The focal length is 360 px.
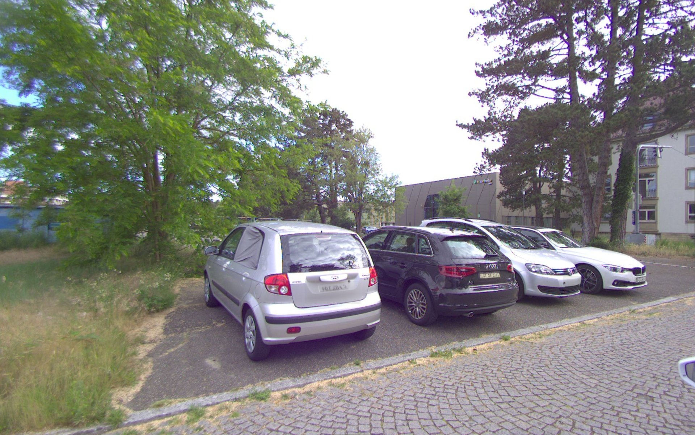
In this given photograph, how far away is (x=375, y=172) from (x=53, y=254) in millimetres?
42151

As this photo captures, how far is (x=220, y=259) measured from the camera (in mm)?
5557

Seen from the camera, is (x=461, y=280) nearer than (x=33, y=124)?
Yes

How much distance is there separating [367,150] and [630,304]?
146 feet

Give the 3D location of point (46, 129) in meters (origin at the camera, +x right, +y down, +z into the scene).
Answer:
(-6.67, -1.91, 7.82)

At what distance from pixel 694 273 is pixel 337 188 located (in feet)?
129

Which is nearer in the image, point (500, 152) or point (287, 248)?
point (287, 248)

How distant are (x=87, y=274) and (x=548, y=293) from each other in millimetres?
9042

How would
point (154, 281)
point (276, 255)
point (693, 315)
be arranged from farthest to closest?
point (693, 315), point (154, 281), point (276, 255)

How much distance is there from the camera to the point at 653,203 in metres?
40.3

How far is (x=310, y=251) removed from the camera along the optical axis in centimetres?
543

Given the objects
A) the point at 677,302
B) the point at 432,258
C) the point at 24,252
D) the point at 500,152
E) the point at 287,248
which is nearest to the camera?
the point at 287,248

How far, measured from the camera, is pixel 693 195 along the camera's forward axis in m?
37.5

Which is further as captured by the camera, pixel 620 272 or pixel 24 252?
pixel 24 252

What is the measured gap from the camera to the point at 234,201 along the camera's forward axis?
24.1ft

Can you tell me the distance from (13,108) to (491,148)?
21.1m

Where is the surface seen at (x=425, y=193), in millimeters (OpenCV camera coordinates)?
(15515, -5324, 73245)

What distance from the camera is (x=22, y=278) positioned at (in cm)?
693

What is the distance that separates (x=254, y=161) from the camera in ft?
31.8

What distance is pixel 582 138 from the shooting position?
591 inches

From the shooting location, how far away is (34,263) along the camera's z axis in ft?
26.2

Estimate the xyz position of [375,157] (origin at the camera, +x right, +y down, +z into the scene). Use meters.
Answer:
(3.33, -7.84, 46.19)

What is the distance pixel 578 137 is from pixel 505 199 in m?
32.5
